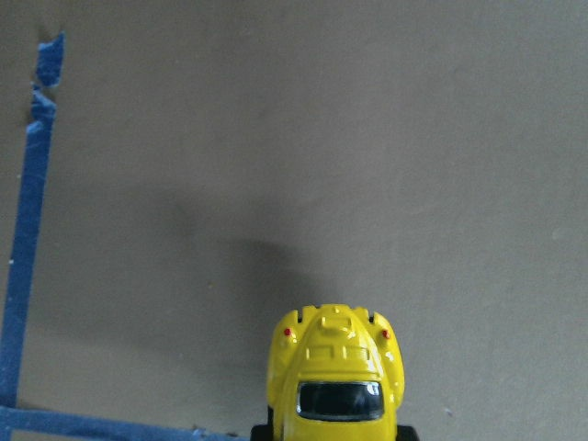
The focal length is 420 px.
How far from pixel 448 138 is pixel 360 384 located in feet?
0.379

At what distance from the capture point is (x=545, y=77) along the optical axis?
18.8 centimetres

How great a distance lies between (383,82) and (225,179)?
0.264ft

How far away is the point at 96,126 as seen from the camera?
17.9 cm

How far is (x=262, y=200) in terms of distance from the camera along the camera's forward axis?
0.184 meters

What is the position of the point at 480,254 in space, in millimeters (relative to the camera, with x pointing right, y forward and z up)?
(83, 189, -16)

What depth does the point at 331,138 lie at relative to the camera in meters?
0.184

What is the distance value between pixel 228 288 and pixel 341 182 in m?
0.068

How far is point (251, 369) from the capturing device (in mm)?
186

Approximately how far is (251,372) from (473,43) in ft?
0.571

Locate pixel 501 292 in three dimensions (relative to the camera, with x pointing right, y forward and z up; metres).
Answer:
(0.092, 0.190, -0.033)

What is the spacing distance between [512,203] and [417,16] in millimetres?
92

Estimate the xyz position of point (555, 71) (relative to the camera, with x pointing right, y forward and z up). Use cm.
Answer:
(11.6, 18.8, 6.6)

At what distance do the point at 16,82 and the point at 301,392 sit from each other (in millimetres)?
169

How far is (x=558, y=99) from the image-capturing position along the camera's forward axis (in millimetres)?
189

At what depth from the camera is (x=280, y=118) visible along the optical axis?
0.183 m

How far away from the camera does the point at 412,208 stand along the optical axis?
0.187 meters

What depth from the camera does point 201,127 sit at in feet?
0.596
